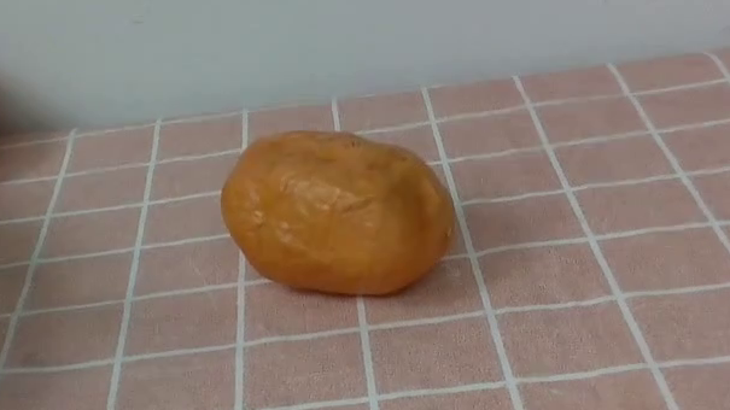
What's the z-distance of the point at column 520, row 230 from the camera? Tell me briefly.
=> 430mm.
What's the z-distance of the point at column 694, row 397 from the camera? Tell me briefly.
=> 341mm.
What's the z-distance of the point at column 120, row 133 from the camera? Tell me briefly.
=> 555mm.
